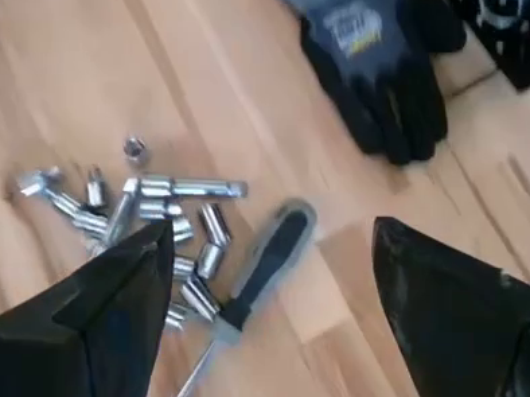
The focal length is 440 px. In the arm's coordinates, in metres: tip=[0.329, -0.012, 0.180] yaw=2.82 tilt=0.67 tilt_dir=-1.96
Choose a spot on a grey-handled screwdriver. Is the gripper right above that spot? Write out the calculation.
Grey-handled screwdriver: at (257, 265)
Where the gripper would land: (237, 274)
Offset right in the image ~ 0.012 m
Offset up in the image ~ 0.005 m
Image right, in the arm's axes = (cos(yaw), sin(yaw)) = (cos(2.82), sin(2.82)) = (-0.949, 0.316)
Image up, in the arm's axes = (-sin(yaw), cos(yaw)) = (-0.316, -0.949)
Move = offset right * image right + offset up * image up = 0.012 * (-0.949, 0.316) + 0.005 * (-0.316, -0.949) = (-0.013, -0.001) m
Target = tip + move = (0.329, -0.012) + (-0.013, -0.001) = (0.316, -0.013) m
Distance to move = sqrt((-0.013)**2 + (-0.001)**2) = 0.013 m
Lined up (within 0.02 m)? 0.013 < 0.02, so yes
